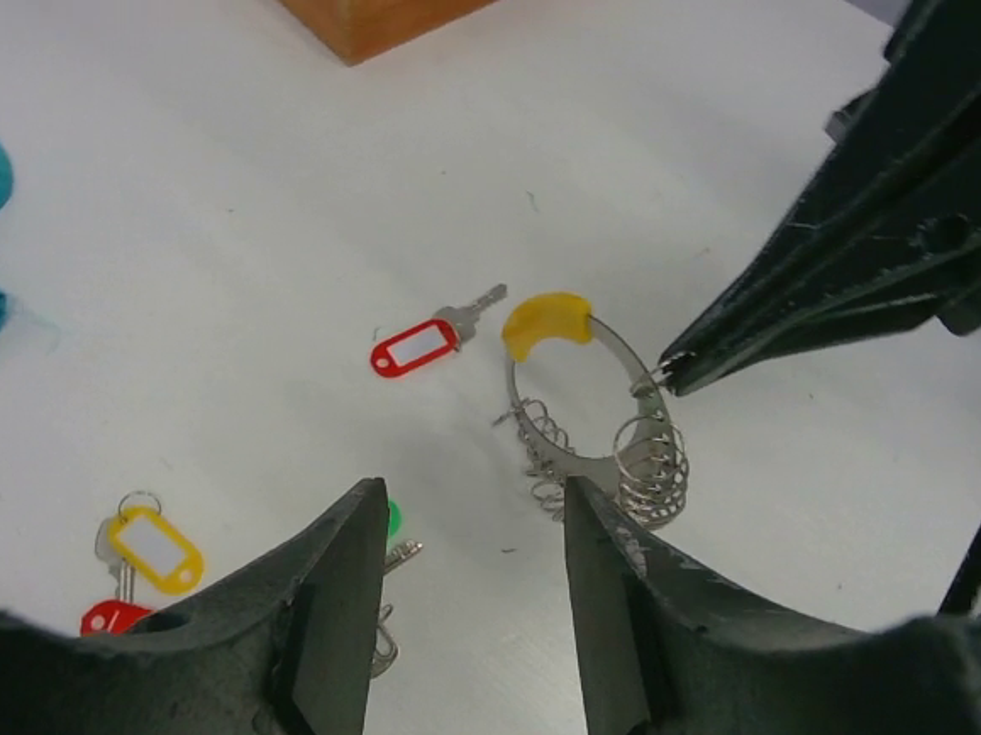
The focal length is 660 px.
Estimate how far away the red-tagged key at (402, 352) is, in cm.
36.0
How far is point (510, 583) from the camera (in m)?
0.30
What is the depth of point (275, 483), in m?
0.31
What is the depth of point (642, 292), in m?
0.39
